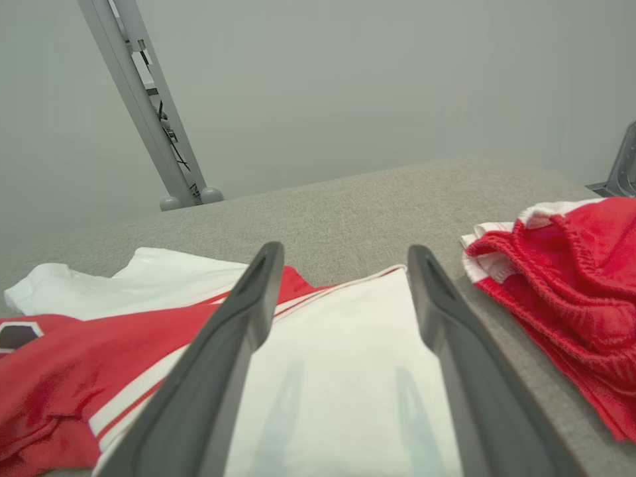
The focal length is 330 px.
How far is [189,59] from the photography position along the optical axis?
52.1 cm

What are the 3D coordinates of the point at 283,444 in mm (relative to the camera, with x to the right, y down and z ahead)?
(-15, 89, 142)

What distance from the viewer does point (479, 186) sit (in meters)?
0.301

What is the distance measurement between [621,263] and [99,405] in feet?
0.887

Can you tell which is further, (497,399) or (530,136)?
(530,136)

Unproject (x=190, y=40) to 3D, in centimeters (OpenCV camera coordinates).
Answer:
(-19.5, -30.4, 50.7)

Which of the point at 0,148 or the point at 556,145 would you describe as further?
the point at 556,145

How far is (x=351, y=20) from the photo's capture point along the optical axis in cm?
50.9

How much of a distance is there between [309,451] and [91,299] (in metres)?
0.149

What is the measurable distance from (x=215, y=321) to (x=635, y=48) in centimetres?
90.8

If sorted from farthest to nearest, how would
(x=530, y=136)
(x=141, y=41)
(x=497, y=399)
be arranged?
(x=530, y=136)
(x=141, y=41)
(x=497, y=399)

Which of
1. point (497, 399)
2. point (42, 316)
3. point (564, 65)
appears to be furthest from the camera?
point (564, 65)

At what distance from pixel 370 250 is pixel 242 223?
127mm

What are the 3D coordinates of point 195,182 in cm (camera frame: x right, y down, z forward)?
(-23.3, -10.8, 64.0)

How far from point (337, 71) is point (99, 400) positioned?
1.824 ft

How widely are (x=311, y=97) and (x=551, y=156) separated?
55.5 cm

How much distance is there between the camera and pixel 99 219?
2.126ft

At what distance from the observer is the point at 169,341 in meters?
0.159

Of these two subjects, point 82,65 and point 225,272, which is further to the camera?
point 82,65

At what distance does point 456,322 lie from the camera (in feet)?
0.249

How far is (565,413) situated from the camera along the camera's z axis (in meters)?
0.135

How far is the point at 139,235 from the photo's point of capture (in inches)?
12.70

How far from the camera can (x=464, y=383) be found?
6.6cm
